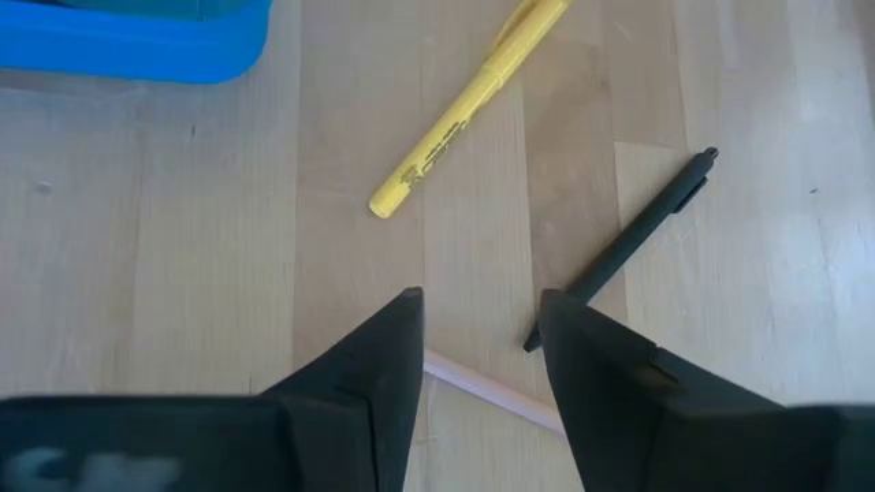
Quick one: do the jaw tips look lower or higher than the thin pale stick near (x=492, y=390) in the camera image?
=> The jaw tips are higher in the camera image.
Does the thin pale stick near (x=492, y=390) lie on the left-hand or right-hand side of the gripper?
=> Easy: right.
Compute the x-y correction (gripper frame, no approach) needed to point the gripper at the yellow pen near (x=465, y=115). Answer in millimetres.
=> Shift 1 millimetre right and 43 millimetres up.
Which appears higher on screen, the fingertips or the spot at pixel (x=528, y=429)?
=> The fingertips are higher in the picture.
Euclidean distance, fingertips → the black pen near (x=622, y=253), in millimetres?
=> Estimated at 108 millimetres.
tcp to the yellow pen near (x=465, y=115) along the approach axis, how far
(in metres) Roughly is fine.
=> Estimated 0.08 metres.
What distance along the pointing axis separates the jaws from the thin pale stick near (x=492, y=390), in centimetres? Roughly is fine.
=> Estimated 4 centimetres.
